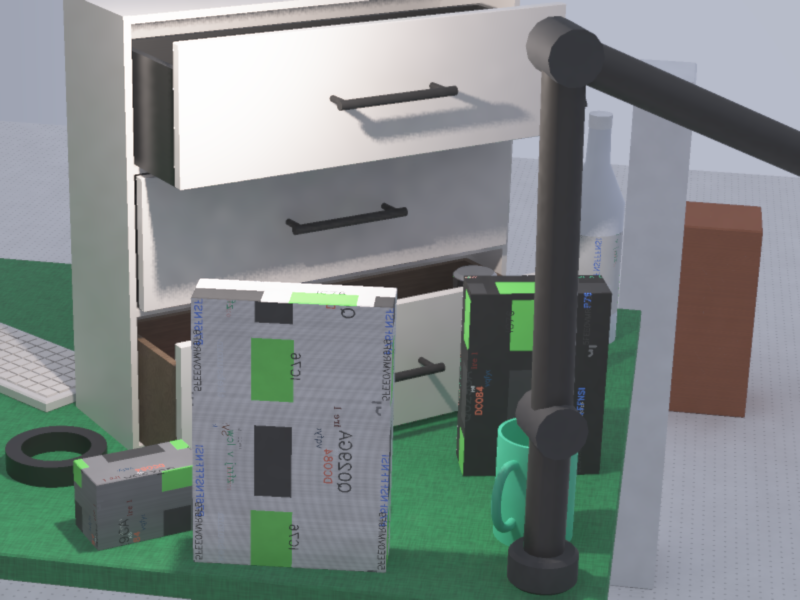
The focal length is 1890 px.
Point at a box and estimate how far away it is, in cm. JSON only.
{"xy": [134, 494], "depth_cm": 188.4}
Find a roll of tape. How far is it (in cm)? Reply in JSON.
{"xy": [47, 443], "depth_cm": 209.5}
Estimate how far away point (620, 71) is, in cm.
167.8
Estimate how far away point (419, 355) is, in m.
2.161
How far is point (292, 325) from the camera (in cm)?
177.5
